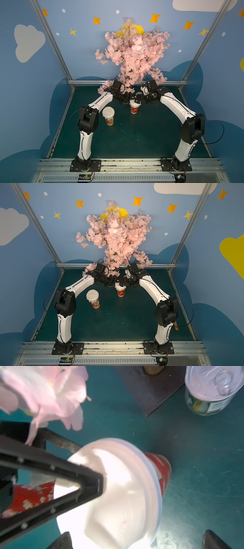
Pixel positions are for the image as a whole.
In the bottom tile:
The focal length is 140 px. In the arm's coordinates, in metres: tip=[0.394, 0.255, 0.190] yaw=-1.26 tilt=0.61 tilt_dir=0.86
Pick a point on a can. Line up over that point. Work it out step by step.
Can: pixel (215, 380)
Where the gripper would land: (135, 543)
Offset right in the picture ≈ 0.071 m
Offset up in the picture ≈ 0.159 m
Picture right, in the arm's axes = (cos(yaw), sin(yaw)) = (cos(-1.26), sin(-1.26)) = (0.306, -0.952)
Picture up, in the arm's axes = (-sin(yaw), cos(yaw)) = (0.952, 0.306)
Move = offset right × picture right + offset up × picture up = 0.071 × (0.306, -0.952) + 0.159 × (0.952, 0.306) = (0.173, -0.019) m
New position = tip + move = (0.394, 0.255) + (0.173, -0.019) = (0.567, 0.236) m
Distance to move = √(0.173² + (-0.019)²) = 0.174 m
Already lined up (within 0.02 m)? 0.174 ≥ 0.02, so no
